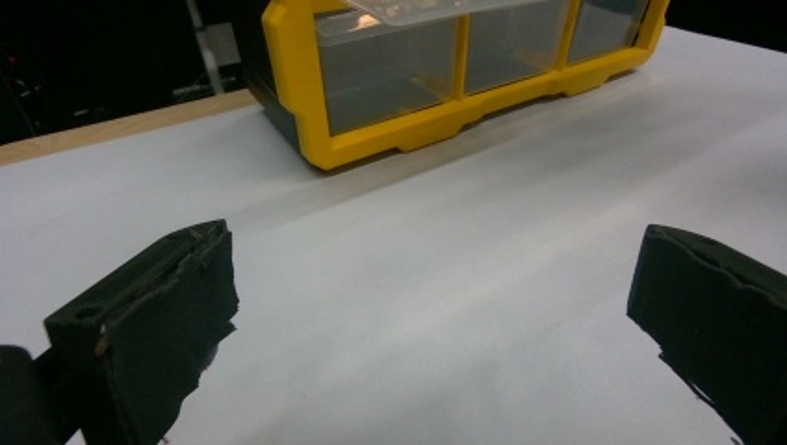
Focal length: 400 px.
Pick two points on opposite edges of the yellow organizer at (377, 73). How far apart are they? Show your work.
True span ~ 33.4 cm
Edges: (249, 84), (600, 84)
Apparent span = 600 - 249 = 351 px
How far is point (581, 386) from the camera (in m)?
0.17
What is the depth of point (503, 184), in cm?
28.5
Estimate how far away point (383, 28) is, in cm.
25.3
